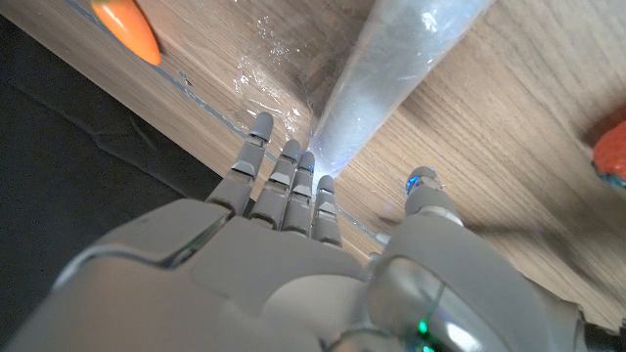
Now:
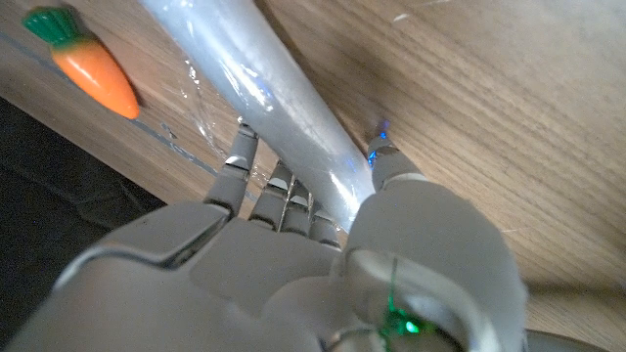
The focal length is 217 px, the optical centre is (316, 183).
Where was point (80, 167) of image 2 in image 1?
[93, 101]
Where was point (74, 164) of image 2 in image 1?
[88, 97]
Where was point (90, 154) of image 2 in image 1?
[101, 89]
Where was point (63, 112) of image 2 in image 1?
[77, 46]
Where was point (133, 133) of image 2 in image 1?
[149, 75]
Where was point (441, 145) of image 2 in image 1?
[395, 118]
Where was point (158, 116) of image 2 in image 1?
[176, 64]
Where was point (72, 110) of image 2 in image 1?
[89, 45]
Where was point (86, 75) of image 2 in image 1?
[119, 24]
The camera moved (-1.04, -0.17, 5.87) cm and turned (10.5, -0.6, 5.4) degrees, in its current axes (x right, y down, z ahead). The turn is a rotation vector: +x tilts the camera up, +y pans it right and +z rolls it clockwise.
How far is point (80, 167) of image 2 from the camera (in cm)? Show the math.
Match in image 1: (93, 101)
Lens distortion: small
With the camera's turn undone = (93, 101) rotated by (-10.5, 0.6, -5.4) degrees = (102, 164)
Shift in x = 102 - 80 = 22 px
Pixels from centre = 102 - 316 = -214 px
Depth = (focal length * move right - pixels from centre * move ahead) / shift = (217 * (-1.04) - (-214) * 5.87) / 22 = (-225.68 - (-1256.18)) / 22 = 1030.5 / 22 = 46.8 cm
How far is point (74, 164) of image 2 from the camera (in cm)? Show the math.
Match in image 1: (88, 97)
Lens distortion: small, but non-square pixels can throw off triangulation
Depth ≈ 46.9 cm
